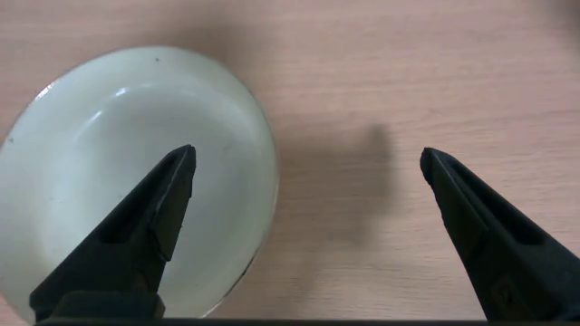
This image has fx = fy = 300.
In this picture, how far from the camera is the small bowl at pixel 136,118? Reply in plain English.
188 millimeters from the camera.
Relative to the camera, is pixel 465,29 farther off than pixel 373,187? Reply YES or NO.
YES
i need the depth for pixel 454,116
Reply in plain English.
183 millimeters, roughly.
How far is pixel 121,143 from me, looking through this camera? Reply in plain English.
Somewhere near 185 millimeters.
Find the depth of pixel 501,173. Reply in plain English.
It's about 169 millimeters away.
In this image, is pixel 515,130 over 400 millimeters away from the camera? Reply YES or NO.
NO
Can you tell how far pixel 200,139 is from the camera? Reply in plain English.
I'd estimate 188 millimeters.
